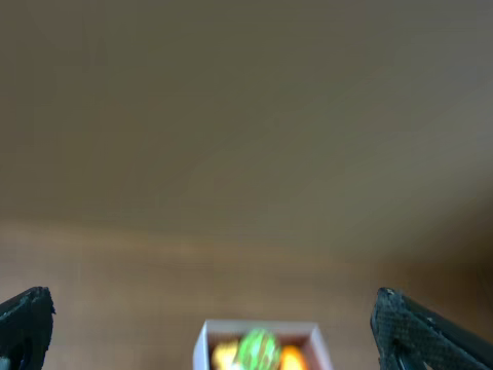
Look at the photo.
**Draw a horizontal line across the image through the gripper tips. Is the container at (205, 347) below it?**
yes

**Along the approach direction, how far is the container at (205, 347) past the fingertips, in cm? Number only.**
26

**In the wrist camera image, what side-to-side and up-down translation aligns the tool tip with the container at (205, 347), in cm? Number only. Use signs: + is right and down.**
[-1, 35]

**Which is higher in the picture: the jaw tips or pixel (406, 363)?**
the jaw tips

